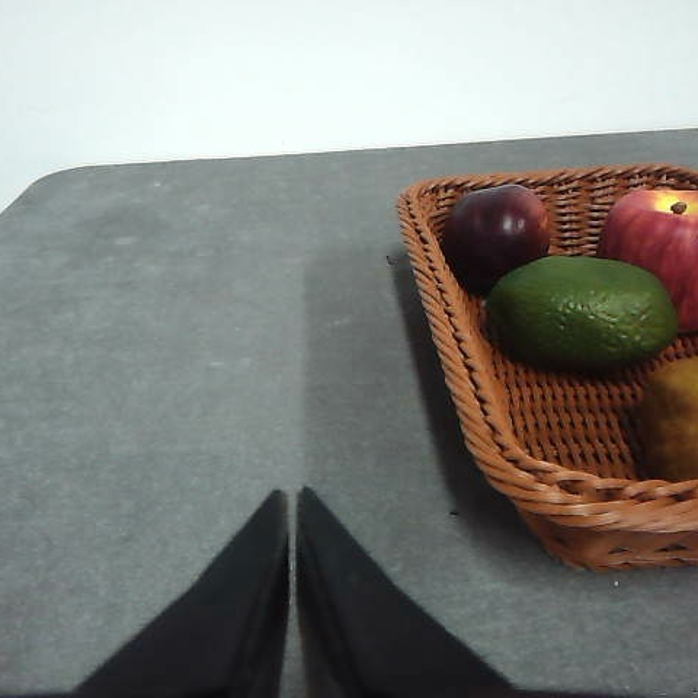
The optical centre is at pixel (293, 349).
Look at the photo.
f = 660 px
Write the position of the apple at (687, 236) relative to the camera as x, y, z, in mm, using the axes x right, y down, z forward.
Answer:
(189, -54, 318)
